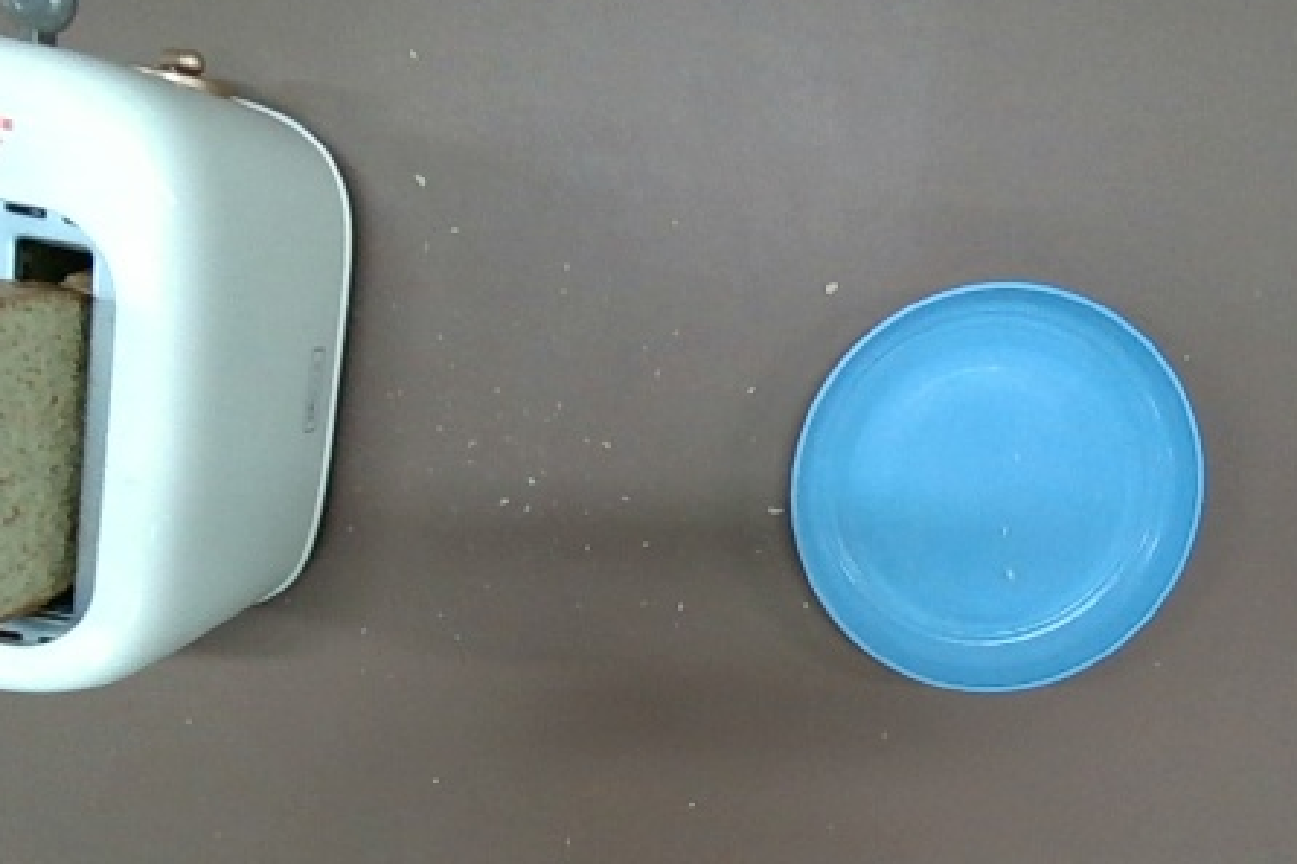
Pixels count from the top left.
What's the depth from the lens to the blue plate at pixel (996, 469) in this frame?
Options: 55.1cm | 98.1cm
55.1cm

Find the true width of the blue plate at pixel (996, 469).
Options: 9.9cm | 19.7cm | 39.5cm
19.7cm

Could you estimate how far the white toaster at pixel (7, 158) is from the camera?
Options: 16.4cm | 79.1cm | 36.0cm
36.0cm

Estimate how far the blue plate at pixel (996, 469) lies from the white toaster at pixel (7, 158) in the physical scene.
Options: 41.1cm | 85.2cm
41.1cm

